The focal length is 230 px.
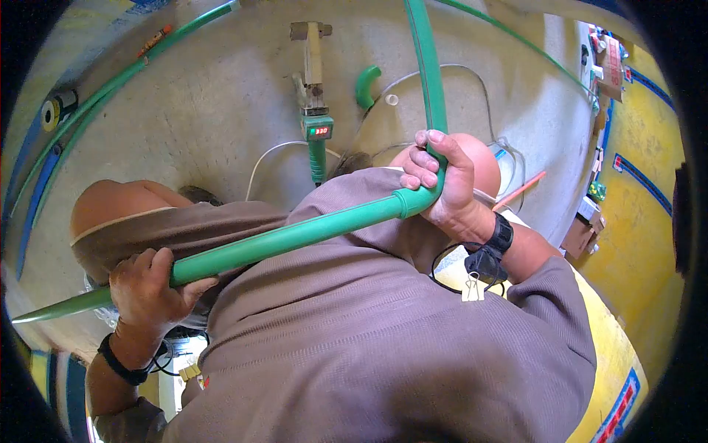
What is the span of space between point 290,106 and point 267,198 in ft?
0.791

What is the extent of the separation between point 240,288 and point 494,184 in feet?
1.240

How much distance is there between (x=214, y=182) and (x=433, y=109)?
49.3 centimetres

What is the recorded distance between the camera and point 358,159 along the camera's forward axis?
0.558 metres

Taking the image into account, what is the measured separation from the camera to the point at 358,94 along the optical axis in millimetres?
480

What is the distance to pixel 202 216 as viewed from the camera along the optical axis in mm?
264

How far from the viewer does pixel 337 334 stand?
0.175 meters

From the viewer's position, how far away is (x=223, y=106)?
39.8cm

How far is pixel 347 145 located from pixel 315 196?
0.821ft

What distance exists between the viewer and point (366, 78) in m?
0.452

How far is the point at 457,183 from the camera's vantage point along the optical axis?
0.227 metres

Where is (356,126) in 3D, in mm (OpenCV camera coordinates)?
(32, -231, 532)

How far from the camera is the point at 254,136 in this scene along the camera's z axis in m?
0.466

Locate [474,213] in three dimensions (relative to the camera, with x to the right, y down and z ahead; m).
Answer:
(0.160, -0.007, 0.244)

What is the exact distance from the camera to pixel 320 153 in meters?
0.448

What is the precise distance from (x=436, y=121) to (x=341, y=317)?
22.9 cm

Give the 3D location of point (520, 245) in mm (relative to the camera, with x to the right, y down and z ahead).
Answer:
(245, 36, 244)
